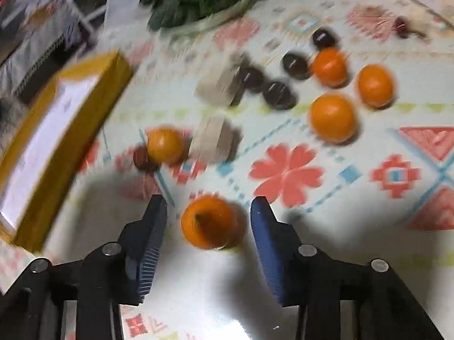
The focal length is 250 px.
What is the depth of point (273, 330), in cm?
11.4
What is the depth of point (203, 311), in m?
0.138
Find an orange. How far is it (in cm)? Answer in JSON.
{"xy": [210, 222], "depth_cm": 14.5}
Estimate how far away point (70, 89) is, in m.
0.472
